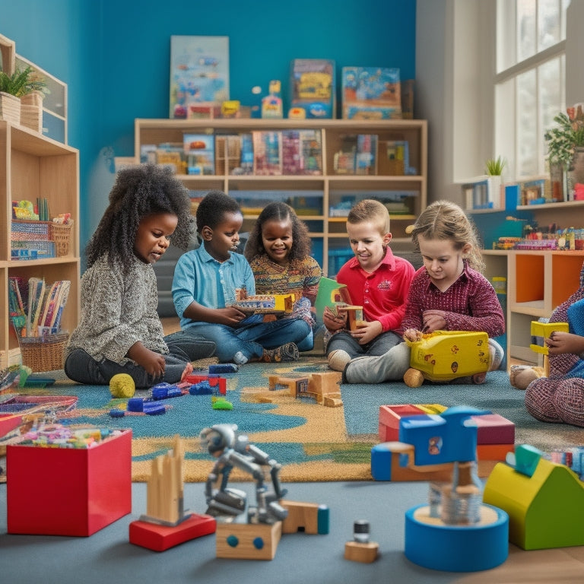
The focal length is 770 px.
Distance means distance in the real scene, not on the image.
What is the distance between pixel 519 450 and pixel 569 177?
2.23 meters

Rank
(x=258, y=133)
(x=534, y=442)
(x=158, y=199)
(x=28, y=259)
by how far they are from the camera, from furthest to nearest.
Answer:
1. (x=258, y=133)
2. (x=28, y=259)
3. (x=158, y=199)
4. (x=534, y=442)

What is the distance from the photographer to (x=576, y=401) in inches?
67.8

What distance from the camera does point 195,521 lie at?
111 centimetres

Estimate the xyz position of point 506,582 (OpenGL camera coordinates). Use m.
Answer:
(0.26, -0.36, -0.96)

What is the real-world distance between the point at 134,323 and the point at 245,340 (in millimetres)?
727

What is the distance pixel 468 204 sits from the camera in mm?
4449

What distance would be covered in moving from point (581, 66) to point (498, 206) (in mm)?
998

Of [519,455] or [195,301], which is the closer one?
[519,455]

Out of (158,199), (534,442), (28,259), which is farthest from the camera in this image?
(28,259)

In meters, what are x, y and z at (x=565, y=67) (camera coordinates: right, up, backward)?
(1.26, 1.04, -3.57)

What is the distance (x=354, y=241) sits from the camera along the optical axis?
2828 millimetres

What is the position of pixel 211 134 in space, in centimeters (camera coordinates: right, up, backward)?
(-55, 108, -528)

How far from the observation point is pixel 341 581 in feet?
3.17

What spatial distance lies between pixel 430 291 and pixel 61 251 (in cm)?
162

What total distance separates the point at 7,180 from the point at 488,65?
122 inches

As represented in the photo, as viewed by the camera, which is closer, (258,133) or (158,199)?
(158,199)

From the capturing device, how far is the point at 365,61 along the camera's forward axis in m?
5.56

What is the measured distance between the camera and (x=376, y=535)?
1114mm

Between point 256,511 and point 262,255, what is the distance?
2.20 m

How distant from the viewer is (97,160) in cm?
544

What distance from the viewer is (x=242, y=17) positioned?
5539 mm

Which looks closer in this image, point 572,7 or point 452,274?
point 452,274
